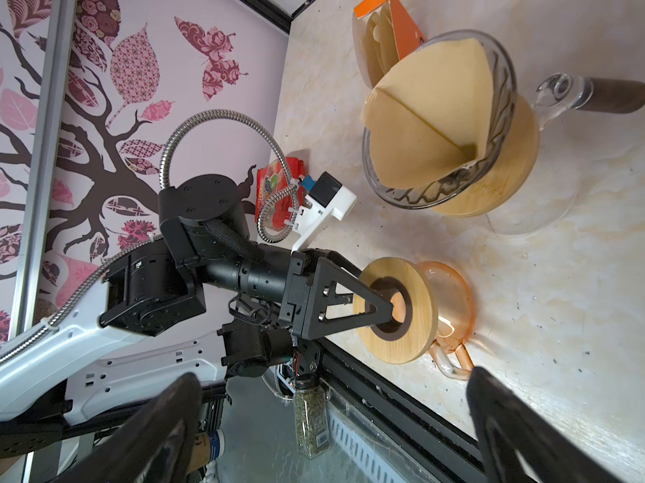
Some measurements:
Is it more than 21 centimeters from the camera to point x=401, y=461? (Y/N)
Y
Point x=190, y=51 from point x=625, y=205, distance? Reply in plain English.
Point x=190, y=51 and point x=625, y=205 are 83.9 centimeters apart.
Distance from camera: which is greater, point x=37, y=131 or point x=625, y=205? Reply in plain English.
Of the pair point x=37, y=131 and point x=625, y=205, the one farther out is point x=37, y=131.
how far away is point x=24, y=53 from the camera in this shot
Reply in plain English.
The depth of point x=24, y=53 is 50.4 centimeters.
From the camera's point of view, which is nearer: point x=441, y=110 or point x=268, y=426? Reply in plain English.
Of point x=441, y=110 and point x=268, y=426, the camera is closer to point x=441, y=110.
